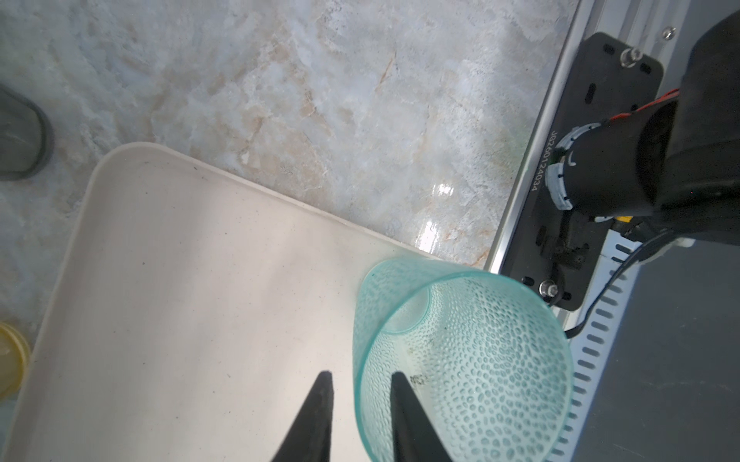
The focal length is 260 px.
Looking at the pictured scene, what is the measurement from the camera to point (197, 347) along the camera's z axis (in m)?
0.191

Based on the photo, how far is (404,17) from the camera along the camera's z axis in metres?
0.194

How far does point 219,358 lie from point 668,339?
0.380 metres

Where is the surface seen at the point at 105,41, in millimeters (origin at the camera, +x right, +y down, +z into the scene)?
(-176, -124, 176)

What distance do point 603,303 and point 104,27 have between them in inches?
16.92

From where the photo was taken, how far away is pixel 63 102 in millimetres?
176

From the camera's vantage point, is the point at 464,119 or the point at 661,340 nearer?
the point at 464,119

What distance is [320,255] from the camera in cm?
19.5

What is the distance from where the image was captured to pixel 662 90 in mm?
212

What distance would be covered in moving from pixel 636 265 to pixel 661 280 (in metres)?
0.027

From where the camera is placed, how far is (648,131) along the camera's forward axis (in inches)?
5.67

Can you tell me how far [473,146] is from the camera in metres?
0.205

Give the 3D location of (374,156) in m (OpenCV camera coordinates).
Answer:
(0.007, -0.057, 0.198)

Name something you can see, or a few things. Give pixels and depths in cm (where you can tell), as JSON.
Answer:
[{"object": "tray", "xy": [160, 280], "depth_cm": 18.5}, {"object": "teal glass", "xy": [480, 360]}]

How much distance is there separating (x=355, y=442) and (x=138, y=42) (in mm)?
317

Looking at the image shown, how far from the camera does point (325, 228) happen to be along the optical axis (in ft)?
0.637

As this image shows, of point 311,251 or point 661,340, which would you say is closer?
point 311,251

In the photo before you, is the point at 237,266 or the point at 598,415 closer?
the point at 237,266
